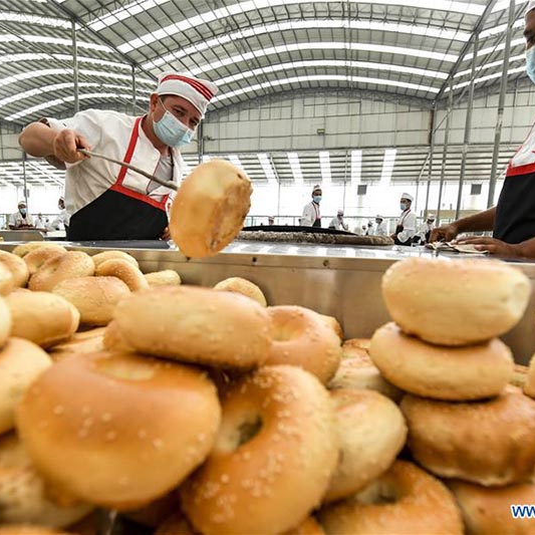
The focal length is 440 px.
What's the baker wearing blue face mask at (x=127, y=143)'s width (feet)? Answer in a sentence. I'd put it at 1.6 feet.
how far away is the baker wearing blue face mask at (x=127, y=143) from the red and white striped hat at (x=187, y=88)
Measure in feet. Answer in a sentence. That's roughly 0.9 feet.
